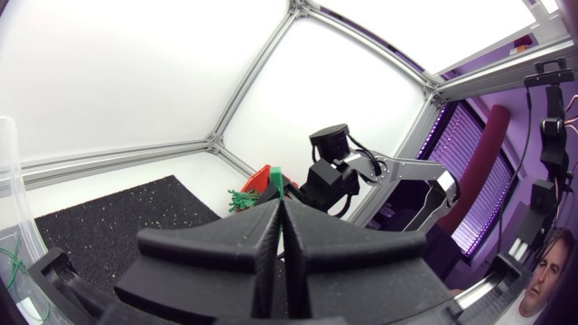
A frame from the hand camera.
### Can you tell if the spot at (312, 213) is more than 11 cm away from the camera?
No.

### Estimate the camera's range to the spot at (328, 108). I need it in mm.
814 mm.

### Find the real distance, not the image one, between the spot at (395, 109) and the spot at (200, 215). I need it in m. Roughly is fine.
0.81 m.

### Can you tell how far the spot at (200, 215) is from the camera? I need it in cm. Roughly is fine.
47 cm.

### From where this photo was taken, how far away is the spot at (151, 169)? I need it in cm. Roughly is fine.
51 cm.

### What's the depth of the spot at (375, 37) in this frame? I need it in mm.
733 mm.

